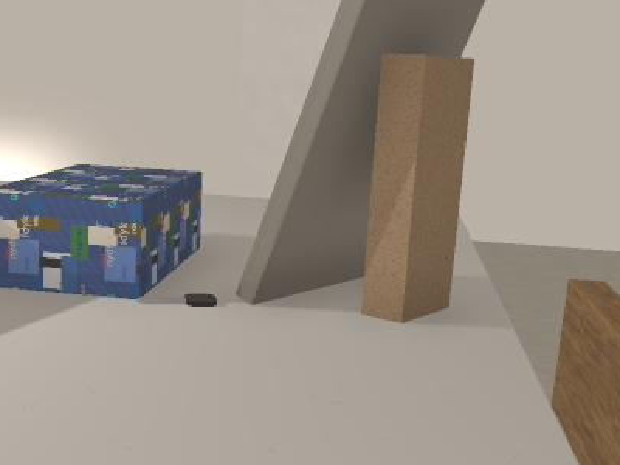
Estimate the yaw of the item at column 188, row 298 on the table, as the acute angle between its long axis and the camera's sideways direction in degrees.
13
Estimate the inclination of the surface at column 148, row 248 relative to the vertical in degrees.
0
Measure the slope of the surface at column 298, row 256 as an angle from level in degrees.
70
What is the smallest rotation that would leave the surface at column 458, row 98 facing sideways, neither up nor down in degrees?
0
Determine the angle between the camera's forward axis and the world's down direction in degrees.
81
